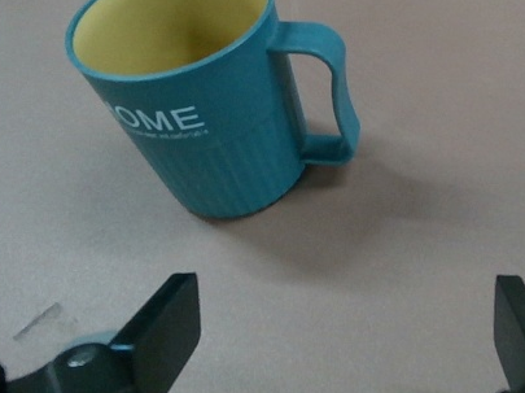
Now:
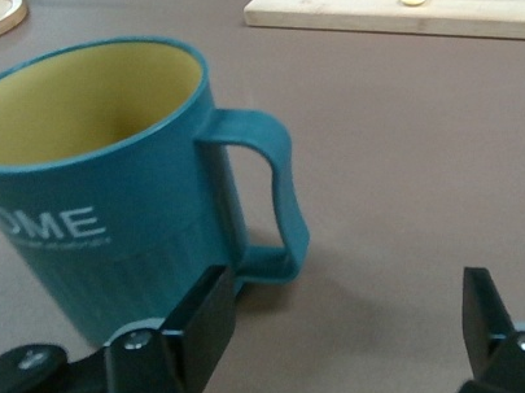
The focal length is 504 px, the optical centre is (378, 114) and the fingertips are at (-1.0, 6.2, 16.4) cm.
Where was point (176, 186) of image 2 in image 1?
[255, 88]
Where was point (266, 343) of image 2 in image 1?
[327, 210]
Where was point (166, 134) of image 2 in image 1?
[247, 47]
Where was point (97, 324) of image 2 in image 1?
[197, 195]
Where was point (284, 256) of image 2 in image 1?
[340, 143]
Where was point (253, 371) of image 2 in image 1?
[319, 231]
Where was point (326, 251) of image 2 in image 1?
[373, 138]
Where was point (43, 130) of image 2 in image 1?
[134, 41]
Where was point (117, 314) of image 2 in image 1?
[213, 187]
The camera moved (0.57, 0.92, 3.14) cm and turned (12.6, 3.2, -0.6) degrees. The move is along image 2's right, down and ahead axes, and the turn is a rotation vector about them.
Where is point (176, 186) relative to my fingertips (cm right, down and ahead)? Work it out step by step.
Match in image 1: (255, 88)
Lens distortion: small
With the camera's turn undone = (255, 88) rotated by (-12.6, -3.2, 0.6) degrees = (223, 199)
Disparity in x = 223 - 176 = 47 px
Pixels from centre = 223 - 378 = -155 px
Depth = (focal length * move right - pixels from centre * move ahead) / disparity = (504 * 0.57 - (-155) * 3.14) / 47 = (287.28 - (-486.7)) / 47 = 773.98 / 47 = 16.5 cm
Right of the camera = (x - centre x) * depth / focal length = (176 - 378) * 16.5 / 504 = -6.6 cm
Down from the camera = (y - centre y) * depth / focal length = (186 - 114) * 16.5 / 504 = 2.4 cm
From the fingertips = (right, down, depth) - fingertips = (-6.6, 2.4, 16.5) - (-1.0, 6.2, 16.4) = (-5.6, -3.8, 0.1) cm
If I closed now, would that point be between the fingertips? no
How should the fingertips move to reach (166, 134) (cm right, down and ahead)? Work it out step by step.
Match in image 1: (247, 47)
Lens distortion: small
With the camera's turn undone = (247, 47) rotated by (-12.6, -3.2, 0.6) degrees = (217, 157)
Disparity in x = 217 - 166 = 51 px
Pixels from centre = 217 - 378 = -161 px
Depth = (focal length * move right - pixels from centre * move ahead) / disparity = (504 * 0.57 - (-161) * 3.14) / 51 = (287.28 - (-505.54)) / 51 = 792.82 / 51 = 15.5 cm
Right of the camera = (x - centre x) * depth / focal length = (166 - 378) * 15.5 / 504 = -6.5 cm
Down from the camera = (y - centre y) * depth / focal length = (134 - 114) * 15.5 / 504 = 0.6 cm
From the fingertips = (right, down, depth) - fingertips = (-6.5, 0.6, 15.5) - (-1.0, 6.2, 16.4) = (-5.5, -5.6, -0.9) cm
If I closed now, would that point be between the fingertips? no
